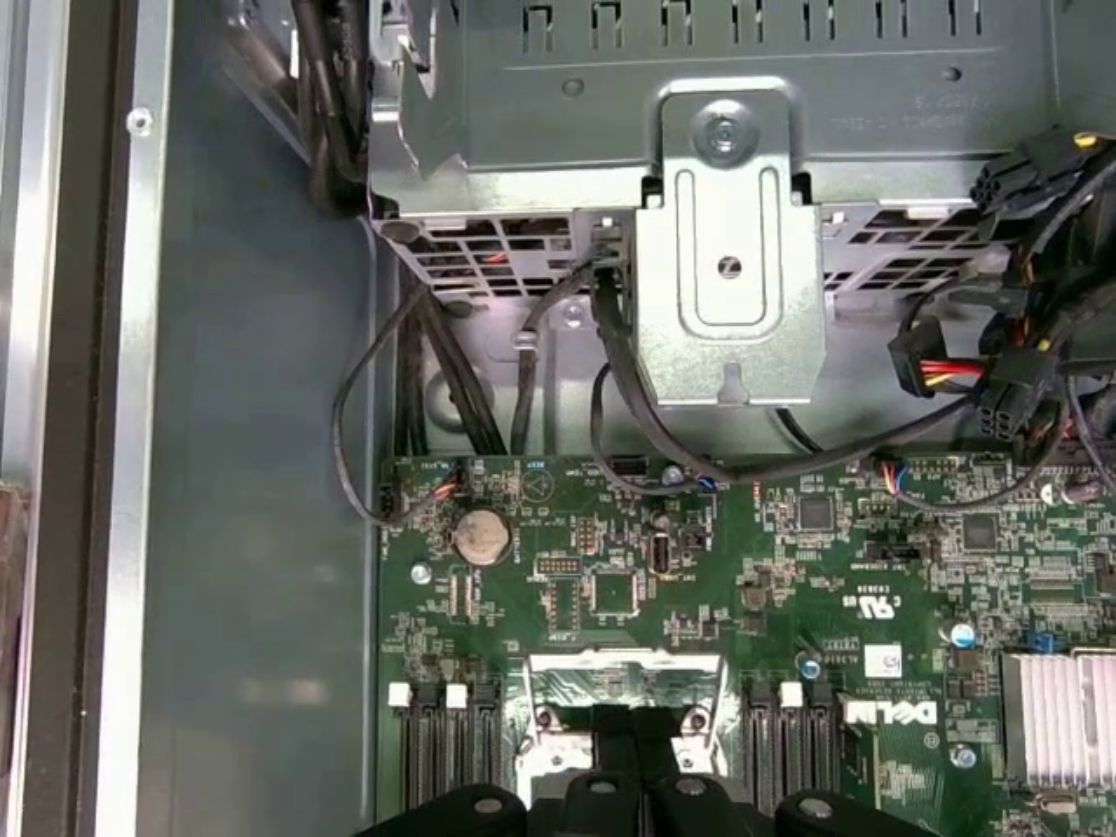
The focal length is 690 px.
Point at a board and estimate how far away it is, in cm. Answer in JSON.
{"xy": [792, 579], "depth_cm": 25.1}
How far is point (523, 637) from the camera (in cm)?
25.6
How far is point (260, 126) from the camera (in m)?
0.18
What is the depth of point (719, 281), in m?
0.18
